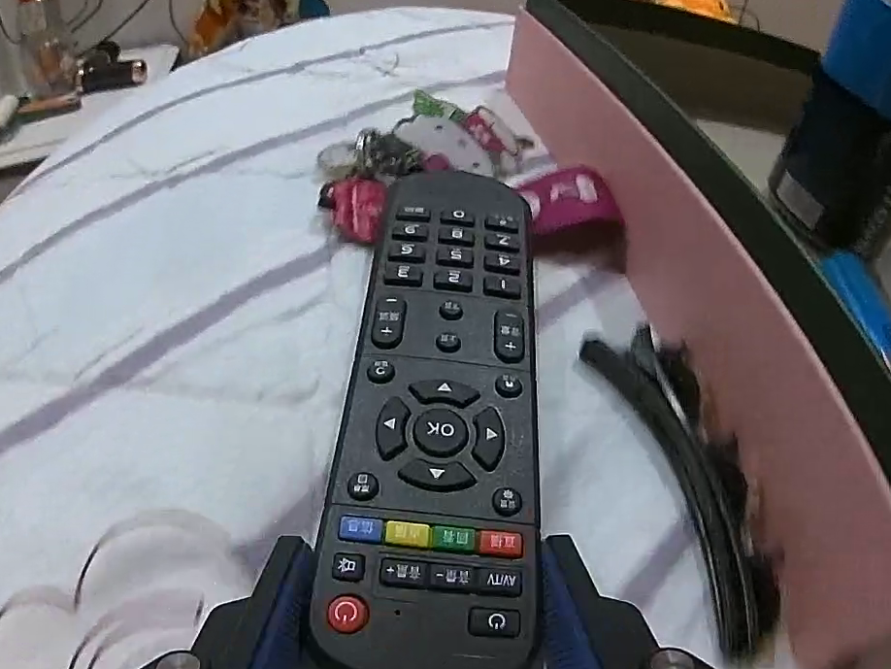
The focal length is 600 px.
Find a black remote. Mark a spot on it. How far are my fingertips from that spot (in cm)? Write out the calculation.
Where the fingertips would meet: pixel (417, 555), depth ≈ 13.1 cm
Black remote: pixel (424, 604), depth ≈ 10.7 cm
Forward = object depth - fingertip depth = 10.7 - 13.1 = -2.4 cm
Right of the fingertips ≈ 0.1 cm
Down from the fingertips ≈ 0.3 cm
Distance = sqrt(forward^2 + right^2 + down^2) = sqrt((-2.4)^2 + 0.1^2 + 0.3^2) = 2.4 cm
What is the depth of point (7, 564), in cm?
10.9
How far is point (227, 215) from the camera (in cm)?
18.8
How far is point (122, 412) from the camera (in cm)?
13.7
